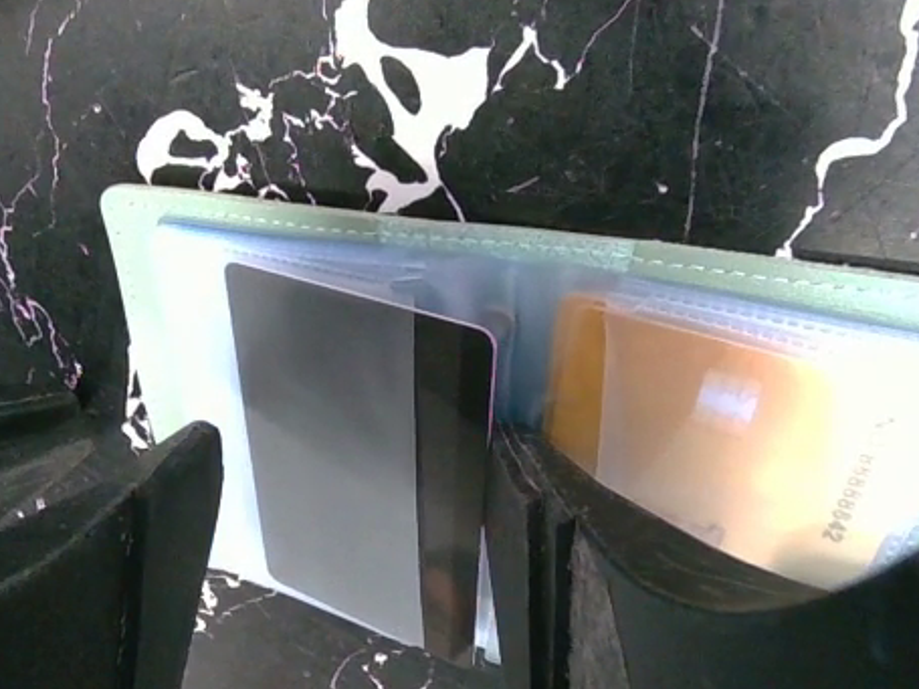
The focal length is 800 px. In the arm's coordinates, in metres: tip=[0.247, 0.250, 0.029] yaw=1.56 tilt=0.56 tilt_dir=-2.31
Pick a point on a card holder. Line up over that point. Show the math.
Card holder: pixel (825, 419)
Going straight down, the gripper lands at: (356, 426)
Gap right in the picture ≈ 0.076 m
Gap up in the picture ≈ 0.023 m
Picture right, in the arm's axes = (cos(yaw), sin(yaw)) = (cos(1.56), sin(1.56)) = (0.011, 1.000)
Picture up, in the arm's axes = (-sin(yaw), cos(yaw)) = (-1.000, 0.011)
Move = gap right × picture right + gap up × picture up = 0.076 × (0.011, 1.000) + 0.023 × (-1.000, 0.011) = (-0.022, 0.076) m
New position = tip + move = (0.247, 0.250) + (-0.022, 0.076) = (0.225, 0.326) m
Length of the move = √((-0.022)² + 0.076²) = 0.079 m
Lined up before the move (within 0.02 m)? 0.079 ≥ 0.02, so no
